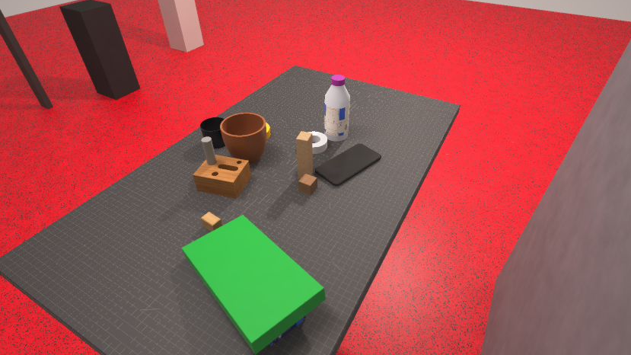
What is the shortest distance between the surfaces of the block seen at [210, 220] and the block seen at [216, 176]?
6.4 cm
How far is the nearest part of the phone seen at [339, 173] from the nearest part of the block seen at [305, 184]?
2.8 cm
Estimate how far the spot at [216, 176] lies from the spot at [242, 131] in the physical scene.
15.9 cm
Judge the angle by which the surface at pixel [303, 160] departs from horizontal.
90 degrees
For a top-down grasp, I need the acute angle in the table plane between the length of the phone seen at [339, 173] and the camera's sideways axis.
42 degrees
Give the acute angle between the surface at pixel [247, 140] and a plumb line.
1 degree
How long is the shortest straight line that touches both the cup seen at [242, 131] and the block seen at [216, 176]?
1.8 cm
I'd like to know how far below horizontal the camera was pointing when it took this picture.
41 degrees
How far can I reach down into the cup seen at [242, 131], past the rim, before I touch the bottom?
8.2 cm
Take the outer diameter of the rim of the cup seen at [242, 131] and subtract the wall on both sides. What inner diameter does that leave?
8.6 cm
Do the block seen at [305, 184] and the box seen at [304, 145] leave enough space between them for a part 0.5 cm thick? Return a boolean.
true
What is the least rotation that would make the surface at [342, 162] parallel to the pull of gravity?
90 degrees
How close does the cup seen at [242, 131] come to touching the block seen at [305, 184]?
11.7 cm
